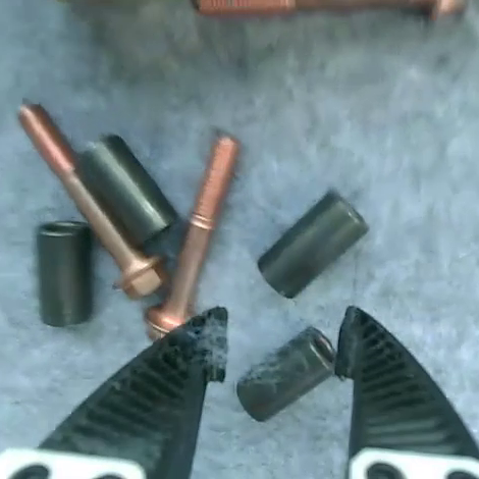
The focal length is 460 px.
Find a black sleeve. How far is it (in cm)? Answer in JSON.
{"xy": [285, 372], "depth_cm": 15.3}
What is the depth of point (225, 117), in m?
0.149
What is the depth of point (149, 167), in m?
0.157
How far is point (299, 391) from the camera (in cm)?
15.5
